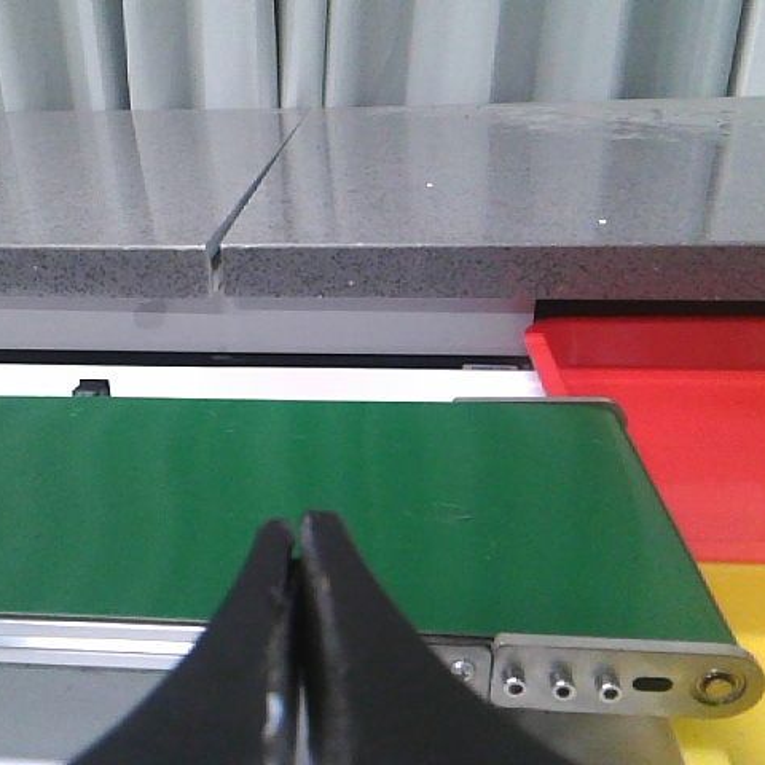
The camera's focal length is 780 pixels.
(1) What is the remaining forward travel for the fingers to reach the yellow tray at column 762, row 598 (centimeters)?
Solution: approx. 18.1 centimeters
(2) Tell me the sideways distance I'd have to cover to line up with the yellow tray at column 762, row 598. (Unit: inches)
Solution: right 7.6 inches
